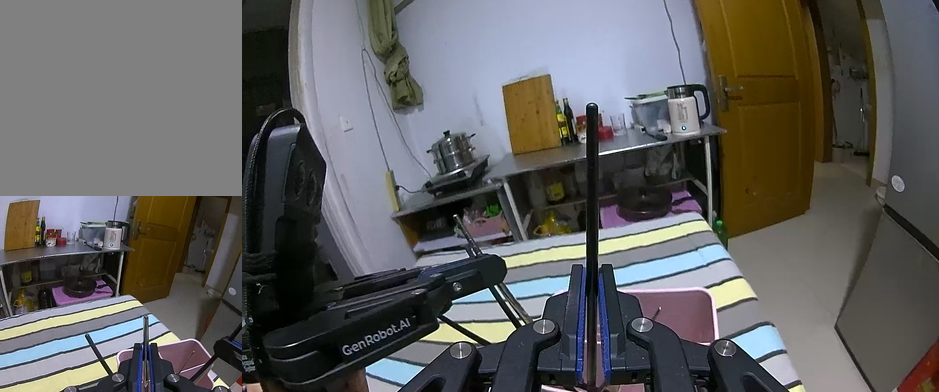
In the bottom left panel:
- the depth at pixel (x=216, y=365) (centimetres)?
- 100.1cm
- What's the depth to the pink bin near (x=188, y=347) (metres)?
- 0.242m
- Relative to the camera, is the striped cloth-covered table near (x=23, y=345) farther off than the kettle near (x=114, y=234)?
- Nope
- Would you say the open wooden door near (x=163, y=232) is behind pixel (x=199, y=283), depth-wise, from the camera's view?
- Nope
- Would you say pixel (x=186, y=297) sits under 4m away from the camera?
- Yep
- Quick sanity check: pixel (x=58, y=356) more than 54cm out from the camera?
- Nope
